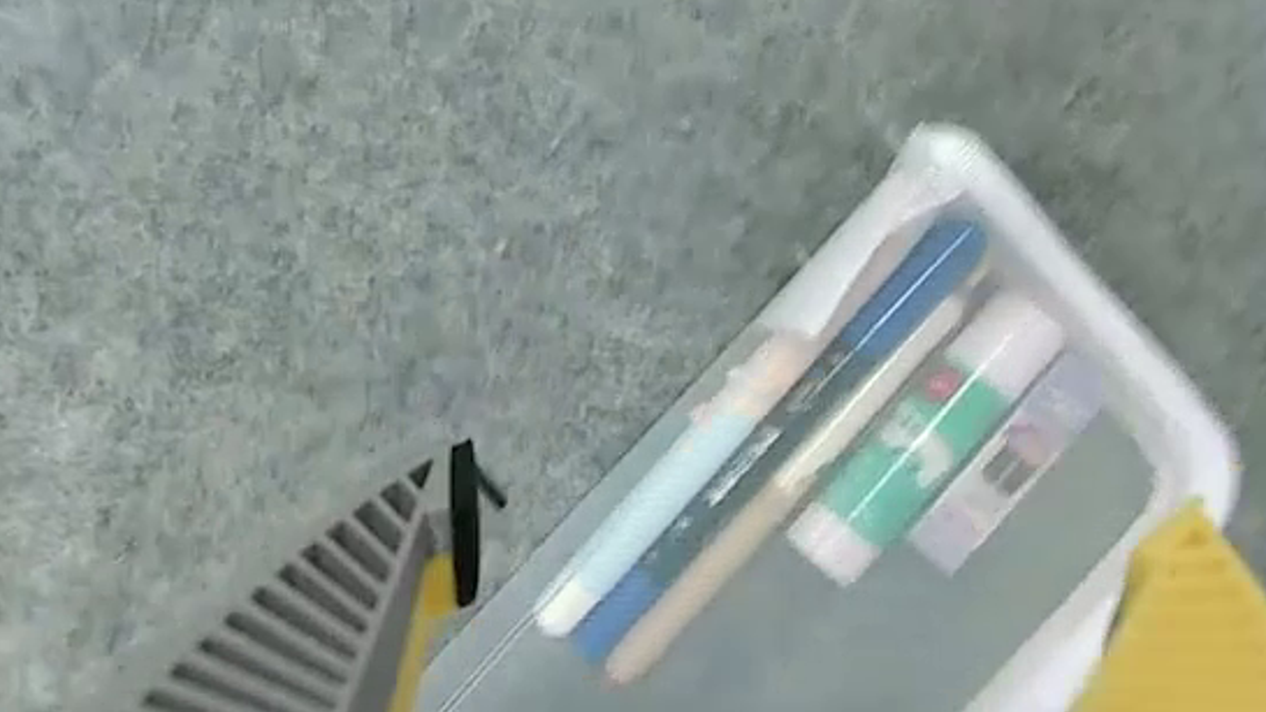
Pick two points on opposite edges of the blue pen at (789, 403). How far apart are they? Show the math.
Real size ≈ 14.4 cm
Opposite edges: (545, 630), (979, 227)
Apparent size = sqrt((979 - 545)^2 + (630 - 227)^2) = 592 px
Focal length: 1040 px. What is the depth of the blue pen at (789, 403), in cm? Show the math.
Depth = focal length * real size / apparent size = 1040 * 14.4 / 592 = 25.3 cm
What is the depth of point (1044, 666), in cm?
27.0
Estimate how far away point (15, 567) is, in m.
0.24
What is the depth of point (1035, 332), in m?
0.26
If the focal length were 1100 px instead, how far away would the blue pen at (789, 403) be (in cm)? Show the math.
Depth = focal length * real size / apparent size = 1100 * 14.4 / 592 = 26.8 cm
